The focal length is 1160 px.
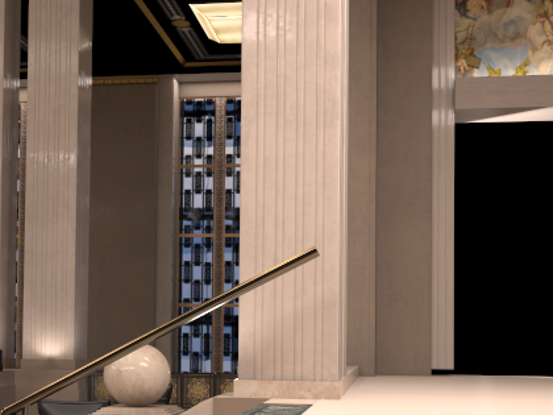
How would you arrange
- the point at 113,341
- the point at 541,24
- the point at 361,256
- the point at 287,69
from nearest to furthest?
the point at 287,69
the point at 361,256
the point at 541,24
the point at 113,341

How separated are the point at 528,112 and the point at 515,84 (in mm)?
488

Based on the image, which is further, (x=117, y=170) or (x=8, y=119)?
(x=117, y=170)

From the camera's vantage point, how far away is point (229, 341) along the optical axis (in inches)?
866

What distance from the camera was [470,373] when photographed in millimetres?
21579

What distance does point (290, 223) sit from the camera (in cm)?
824

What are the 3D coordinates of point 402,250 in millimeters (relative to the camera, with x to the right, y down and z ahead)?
(1536, 546, 14573)

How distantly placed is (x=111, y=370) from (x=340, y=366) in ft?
5.50

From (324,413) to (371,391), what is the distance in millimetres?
2977

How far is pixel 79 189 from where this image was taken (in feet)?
50.0

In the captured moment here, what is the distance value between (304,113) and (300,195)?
1.90 feet

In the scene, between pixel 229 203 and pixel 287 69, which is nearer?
pixel 287 69

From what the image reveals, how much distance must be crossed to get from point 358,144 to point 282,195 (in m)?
5.89

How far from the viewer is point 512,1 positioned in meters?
14.9

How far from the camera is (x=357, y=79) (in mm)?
14147

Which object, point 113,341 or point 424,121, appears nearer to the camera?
point 424,121

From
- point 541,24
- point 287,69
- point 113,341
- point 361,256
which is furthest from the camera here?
point 113,341

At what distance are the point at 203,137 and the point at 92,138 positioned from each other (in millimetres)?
2136

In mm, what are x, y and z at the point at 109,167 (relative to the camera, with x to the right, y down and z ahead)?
(-3161, -753, 21933)

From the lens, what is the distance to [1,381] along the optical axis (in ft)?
44.0

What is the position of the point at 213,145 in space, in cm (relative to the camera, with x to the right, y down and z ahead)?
(-121, -118, 2247)

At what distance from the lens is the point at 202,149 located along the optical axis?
22488 mm

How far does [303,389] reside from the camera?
8.08 metres
